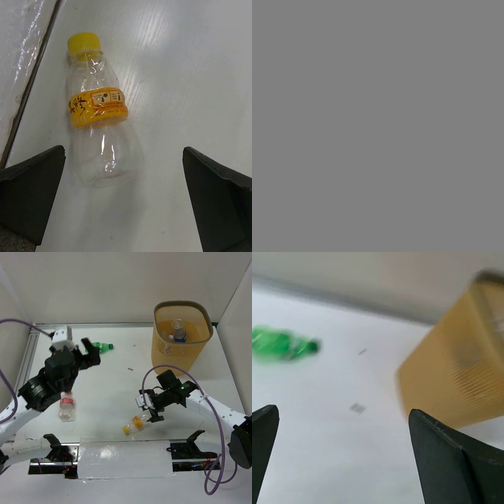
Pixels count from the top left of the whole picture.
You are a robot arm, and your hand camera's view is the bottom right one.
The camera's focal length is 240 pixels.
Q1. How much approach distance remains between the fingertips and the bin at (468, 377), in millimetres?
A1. Something like 193 millimetres.

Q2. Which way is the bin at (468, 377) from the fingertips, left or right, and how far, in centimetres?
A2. Estimate: 20.5 centimetres right.

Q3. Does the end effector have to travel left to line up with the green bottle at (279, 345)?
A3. Yes

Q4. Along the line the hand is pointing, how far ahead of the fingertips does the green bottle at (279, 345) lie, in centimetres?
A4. Looks like 30.8 centimetres.

